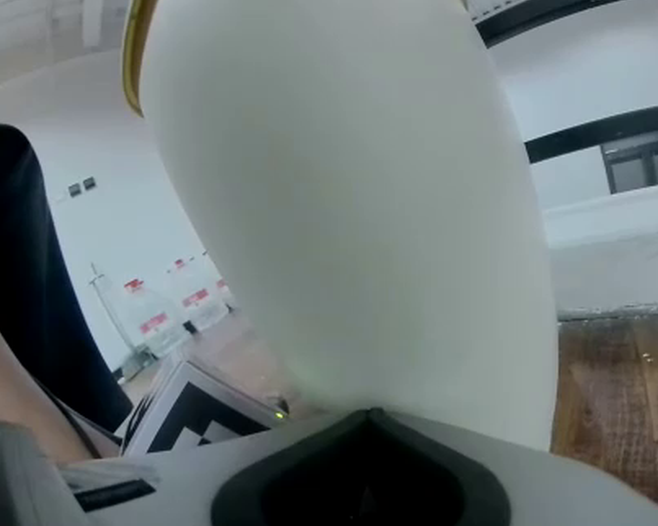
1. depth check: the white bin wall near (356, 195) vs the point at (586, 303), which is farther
point at (586, 303)
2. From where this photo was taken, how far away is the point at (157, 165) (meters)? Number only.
1.994
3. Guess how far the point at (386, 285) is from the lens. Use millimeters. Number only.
85
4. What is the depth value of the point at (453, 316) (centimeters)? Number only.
8.6
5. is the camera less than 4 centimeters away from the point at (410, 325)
No.
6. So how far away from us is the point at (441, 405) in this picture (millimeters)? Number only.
92
